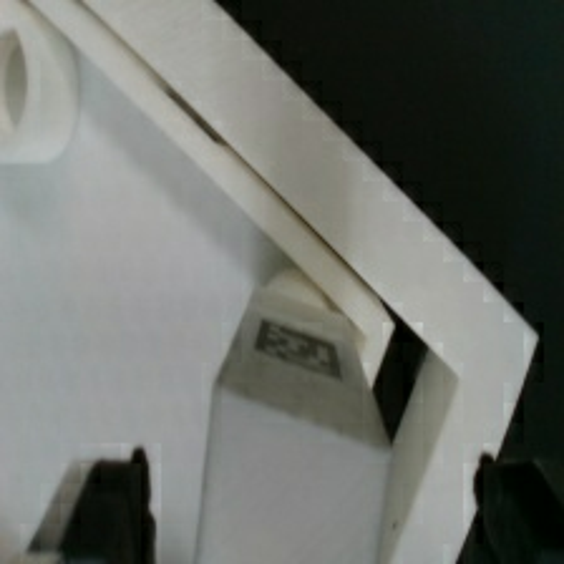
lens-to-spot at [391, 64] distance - 0.151 metres
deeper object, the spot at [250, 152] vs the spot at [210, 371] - the spot at [210, 371]
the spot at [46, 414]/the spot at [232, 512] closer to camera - the spot at [232, 512]
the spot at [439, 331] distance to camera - 0.135 metres
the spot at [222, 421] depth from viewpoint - 0.066 metres
